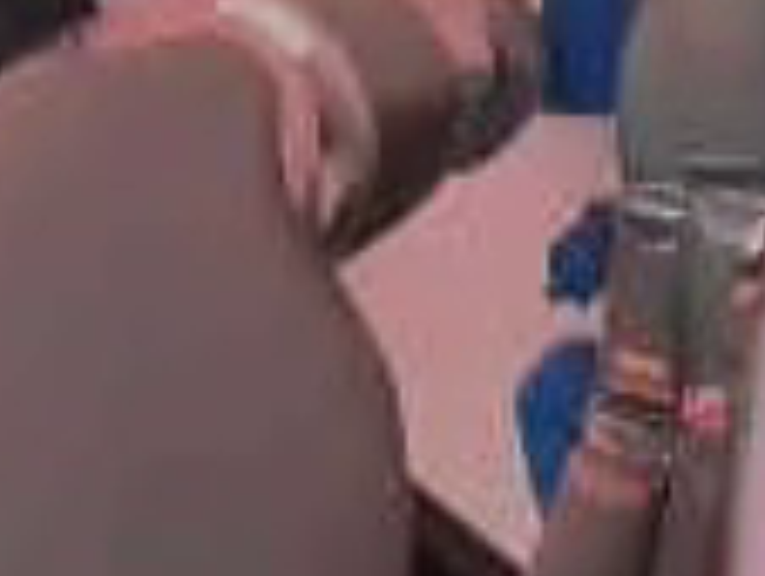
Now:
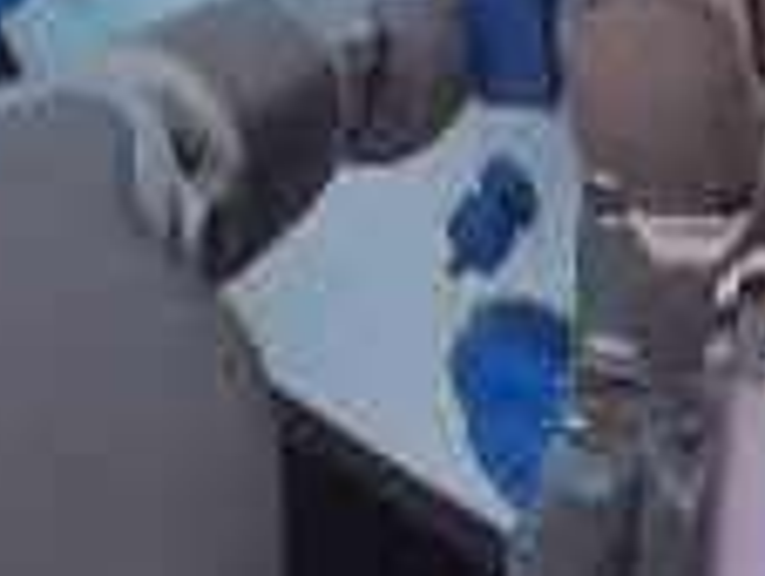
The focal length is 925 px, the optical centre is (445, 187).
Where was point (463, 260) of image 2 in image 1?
[562, 291]
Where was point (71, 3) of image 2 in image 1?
out of view
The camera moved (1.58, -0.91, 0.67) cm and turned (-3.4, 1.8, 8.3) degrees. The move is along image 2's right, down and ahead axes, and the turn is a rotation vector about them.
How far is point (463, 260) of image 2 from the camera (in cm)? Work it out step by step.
Match in image 1: (562, 291)
Lens distortion: too large to triangulate
Depth by eye ≈ 18.5 cm
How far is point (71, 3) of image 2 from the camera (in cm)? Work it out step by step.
Match in image 1: out of view, so can't triangulate
Depth by eye ≈ 26.1 cm
